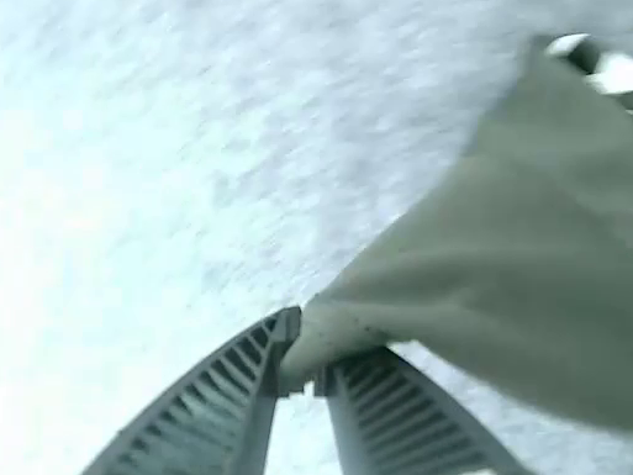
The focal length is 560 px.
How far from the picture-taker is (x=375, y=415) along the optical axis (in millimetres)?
96

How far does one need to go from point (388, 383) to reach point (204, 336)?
0.20 metres

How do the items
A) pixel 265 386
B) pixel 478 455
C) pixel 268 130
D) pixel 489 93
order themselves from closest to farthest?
1. pixel 478 455
2. pixel 265 386
3. pixel 489 93
4. pixel 268 130

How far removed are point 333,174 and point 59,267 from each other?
0.16 metres

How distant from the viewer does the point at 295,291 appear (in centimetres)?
27.1

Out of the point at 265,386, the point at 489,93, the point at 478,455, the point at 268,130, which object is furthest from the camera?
the point at 268,130

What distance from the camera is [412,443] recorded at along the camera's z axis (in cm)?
8.8

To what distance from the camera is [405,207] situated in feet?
0.84

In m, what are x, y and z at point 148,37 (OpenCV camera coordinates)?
(-0.088, -0.105, 0.296)

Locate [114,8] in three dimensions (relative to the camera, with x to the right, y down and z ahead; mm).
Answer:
(-108, -123, 302)

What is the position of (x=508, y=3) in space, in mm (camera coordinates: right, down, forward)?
(86, -105, 247)

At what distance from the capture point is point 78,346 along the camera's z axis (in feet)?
1.00

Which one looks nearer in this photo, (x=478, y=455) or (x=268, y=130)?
(x=478, y=455)

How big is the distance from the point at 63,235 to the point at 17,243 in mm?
30

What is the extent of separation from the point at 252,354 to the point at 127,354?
0.20 metres

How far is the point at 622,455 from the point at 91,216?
27.8 centimetres

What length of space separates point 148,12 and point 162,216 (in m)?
0.11

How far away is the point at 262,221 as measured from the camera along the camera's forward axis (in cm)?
27.5

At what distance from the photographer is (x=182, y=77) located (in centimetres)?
29.0

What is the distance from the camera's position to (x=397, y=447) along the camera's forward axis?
0.09 m

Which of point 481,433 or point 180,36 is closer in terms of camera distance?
point 481,433

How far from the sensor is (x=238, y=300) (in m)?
0.28

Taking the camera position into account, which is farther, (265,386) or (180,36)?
(180,36)
